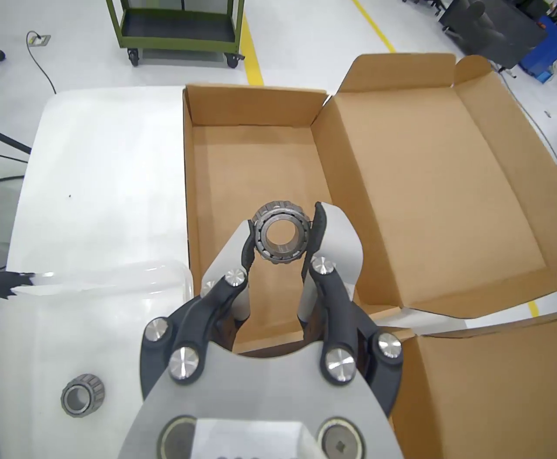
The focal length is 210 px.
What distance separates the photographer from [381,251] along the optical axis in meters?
0.237

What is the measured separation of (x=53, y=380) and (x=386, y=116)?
513 mm

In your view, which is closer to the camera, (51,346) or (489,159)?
(51,346)

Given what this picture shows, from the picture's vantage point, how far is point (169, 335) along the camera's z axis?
7.0 centimetres

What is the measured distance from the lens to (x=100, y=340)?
0.215 meters

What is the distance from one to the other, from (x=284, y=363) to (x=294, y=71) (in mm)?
1722

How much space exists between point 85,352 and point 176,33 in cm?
156.9

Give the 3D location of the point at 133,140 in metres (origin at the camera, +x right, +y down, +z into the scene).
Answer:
(-0.206, -0.121, 0.307)

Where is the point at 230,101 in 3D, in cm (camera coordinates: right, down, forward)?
(-5.7, -17.1, 29.3)

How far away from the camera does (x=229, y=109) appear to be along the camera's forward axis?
306 mm

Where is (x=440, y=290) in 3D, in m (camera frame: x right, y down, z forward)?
(0.185, 0.076, 0.214)

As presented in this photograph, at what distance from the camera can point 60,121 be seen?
299 millimetres

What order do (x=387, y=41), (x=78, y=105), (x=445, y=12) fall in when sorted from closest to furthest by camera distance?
(x=78, y=105)
(x=387, y=41)
(x=445, y=12)

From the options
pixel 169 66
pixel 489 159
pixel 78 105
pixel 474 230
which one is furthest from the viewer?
pixel 169 66

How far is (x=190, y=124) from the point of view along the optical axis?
0.304 metres

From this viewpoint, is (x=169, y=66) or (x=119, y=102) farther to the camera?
(x=169, y=66)

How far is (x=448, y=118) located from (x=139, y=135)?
461mm

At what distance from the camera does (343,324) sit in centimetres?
6.7

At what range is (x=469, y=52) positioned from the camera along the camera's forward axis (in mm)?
2127

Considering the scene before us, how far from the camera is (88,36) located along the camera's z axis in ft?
3.944

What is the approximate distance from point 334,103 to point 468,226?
240mm

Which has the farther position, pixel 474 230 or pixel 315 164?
pixel 315 164

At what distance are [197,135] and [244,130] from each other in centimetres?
7.4
